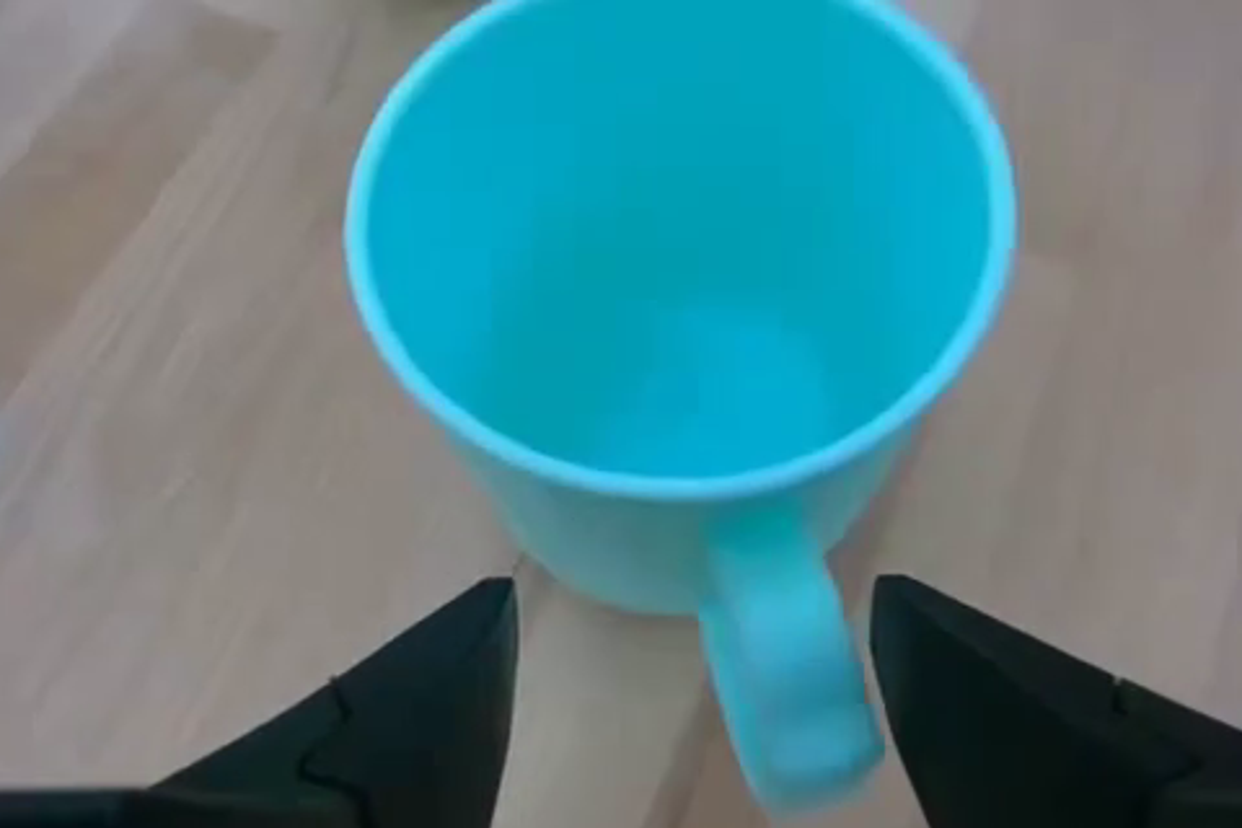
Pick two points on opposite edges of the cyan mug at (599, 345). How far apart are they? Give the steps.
Real size ≈ 7.1 cm
Opposite edges: (352, 280), (910, 427)
Size in the image = √((910 − 352)² + (427 − 280)²) = 577 px
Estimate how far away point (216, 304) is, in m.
0.22
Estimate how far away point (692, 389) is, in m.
0.17
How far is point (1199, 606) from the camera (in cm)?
17.5
